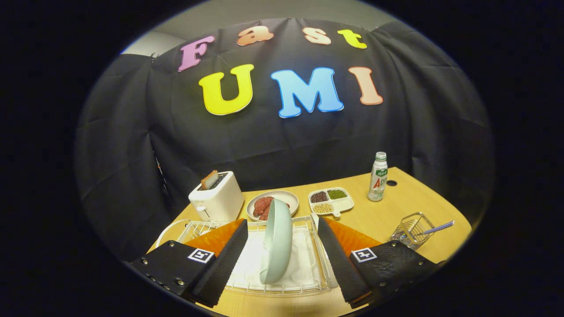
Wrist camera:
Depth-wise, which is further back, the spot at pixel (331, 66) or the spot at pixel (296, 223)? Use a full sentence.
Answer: When the spot at pixel (331, 66) and the spot at pixel (296, 223) are compared by camera distance, the farther is the spot at pixel (331, 66).
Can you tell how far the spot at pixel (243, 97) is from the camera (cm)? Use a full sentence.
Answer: The spot at pixel (243, 97) sits 63.3 cm from the camera.
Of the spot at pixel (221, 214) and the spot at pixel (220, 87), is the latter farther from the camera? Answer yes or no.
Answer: Yes
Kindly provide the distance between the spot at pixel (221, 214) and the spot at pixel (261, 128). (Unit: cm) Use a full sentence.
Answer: The real-world distance between the spot at pixel (221, 214) and the spot at pixel (261, 128) is approximately 48.8 cm.
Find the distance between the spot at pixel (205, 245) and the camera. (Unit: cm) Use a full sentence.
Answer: From where the picture was taken, the spot at pixel (205, 245) is about 7.9 cm away.
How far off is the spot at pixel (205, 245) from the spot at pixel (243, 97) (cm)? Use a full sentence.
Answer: distance from the spot at pixel (243, 97) to the spot at pixel (205, 245) is roughly 73.4 cm
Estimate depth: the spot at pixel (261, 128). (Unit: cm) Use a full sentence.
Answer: The spot at pixel (261, 128) lies at roughly 68.5 cm from the camera.
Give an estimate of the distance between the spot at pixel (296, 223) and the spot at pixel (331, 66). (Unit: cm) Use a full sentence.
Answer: The direct distance between the spot at pixel (296, 223) and the spot at pixel (331, 66) works out to 91.5 cm.
